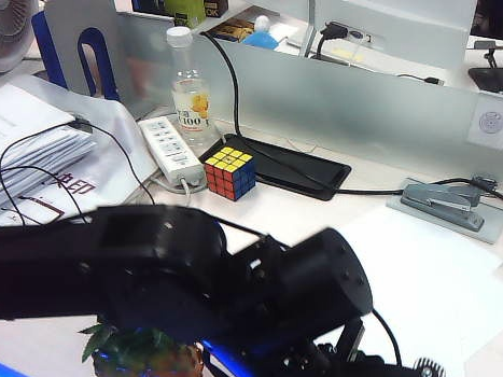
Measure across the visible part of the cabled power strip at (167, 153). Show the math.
True span ≈ 6.1 cm
Endpoints: (156, 160), (185, 143)
Span in the image = sqrt((185 - 156)^2 + (160 - 143)^2) = 34 px
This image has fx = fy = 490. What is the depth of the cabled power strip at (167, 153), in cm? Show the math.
Distance from the camera = focal length * true span / span in the image = 490 * 6.1 / 34 = 87.9 cm
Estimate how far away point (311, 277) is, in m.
0.289
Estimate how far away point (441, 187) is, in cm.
78.5
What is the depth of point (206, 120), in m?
0.897
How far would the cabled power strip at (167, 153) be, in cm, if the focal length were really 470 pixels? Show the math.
Distance from the camera = focal length * true span / span in the image = 470 * 6.1 / 34 = 84.3 cm
